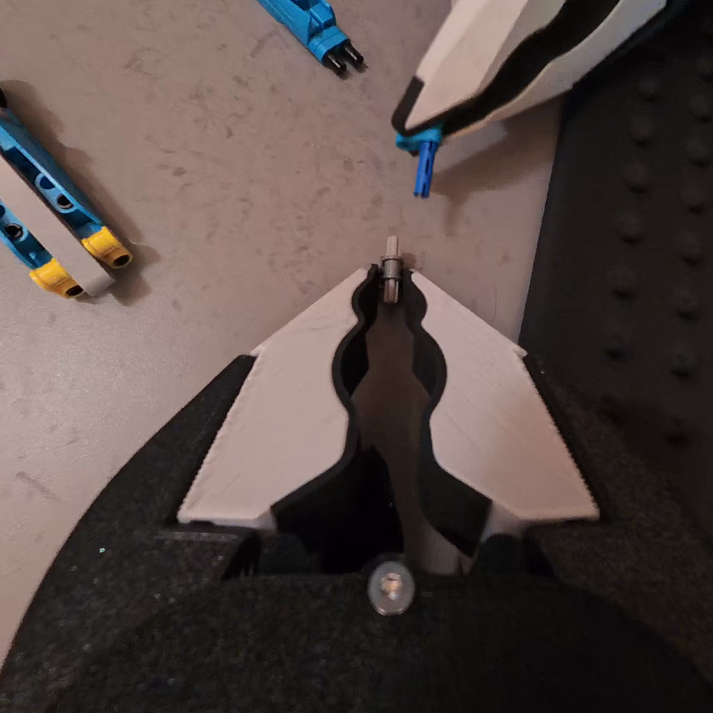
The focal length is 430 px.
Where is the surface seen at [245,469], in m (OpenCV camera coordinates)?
(-0.018, 0.018, 0.075)

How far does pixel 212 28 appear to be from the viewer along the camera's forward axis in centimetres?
16.4

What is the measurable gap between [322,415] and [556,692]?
0.168 ft

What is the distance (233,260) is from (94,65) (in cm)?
9.3

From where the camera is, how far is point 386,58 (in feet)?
0.547

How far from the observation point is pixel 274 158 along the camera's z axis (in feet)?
0.517

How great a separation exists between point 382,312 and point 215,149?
0.287 feet

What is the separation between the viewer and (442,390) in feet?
0.288

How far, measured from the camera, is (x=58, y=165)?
0.147m

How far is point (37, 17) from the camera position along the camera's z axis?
0.159 meters

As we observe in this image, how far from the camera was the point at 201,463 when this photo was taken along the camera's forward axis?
7.6 centimetres

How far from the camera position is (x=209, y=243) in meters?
0.152

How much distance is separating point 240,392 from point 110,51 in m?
0.158

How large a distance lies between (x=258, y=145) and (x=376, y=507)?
13.7 centimetres

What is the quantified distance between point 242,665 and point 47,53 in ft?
0.679

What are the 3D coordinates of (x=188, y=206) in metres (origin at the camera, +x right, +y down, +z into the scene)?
(-0.059, -0.055, 0.153)

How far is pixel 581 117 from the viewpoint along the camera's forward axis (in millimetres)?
154

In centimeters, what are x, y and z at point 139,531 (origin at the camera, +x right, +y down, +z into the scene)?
(-3.1, 2.4, 6.8)
